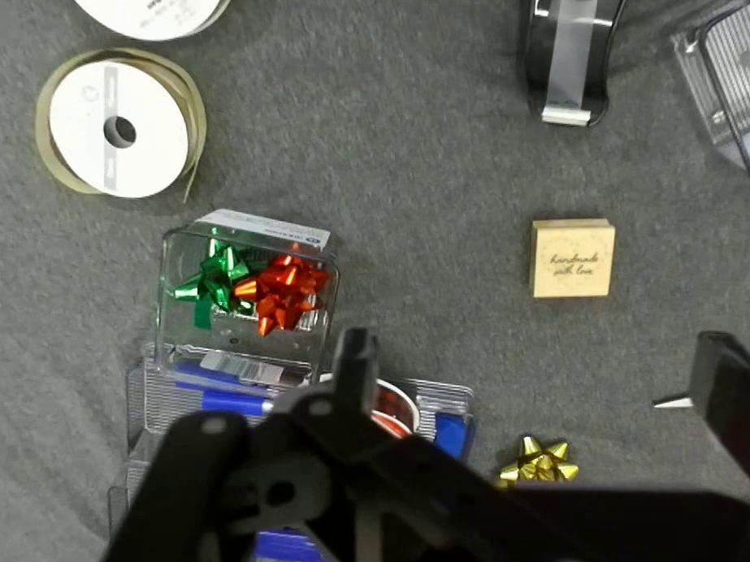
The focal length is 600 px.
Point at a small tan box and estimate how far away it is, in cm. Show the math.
Location: (572, 260)
Edge pixels: (531, 258), (613, 258)
Span in pixels = 613 - 531 = 82 px
Physical span ≈ 5.6 cm
Distance from the camera = focal length * physical span / span in pixels = 600 * 5.6 / 82 = 41.0 cm
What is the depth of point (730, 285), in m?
0.438
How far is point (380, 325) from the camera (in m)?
0.446
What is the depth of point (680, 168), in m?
0.402
